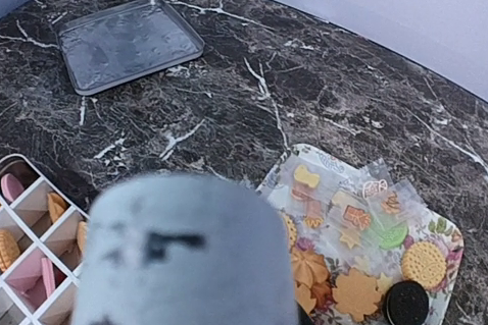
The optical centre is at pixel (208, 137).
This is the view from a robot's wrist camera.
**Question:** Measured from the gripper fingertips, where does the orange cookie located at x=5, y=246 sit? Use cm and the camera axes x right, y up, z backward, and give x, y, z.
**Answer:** (-16.6, -3.8, -15.1)

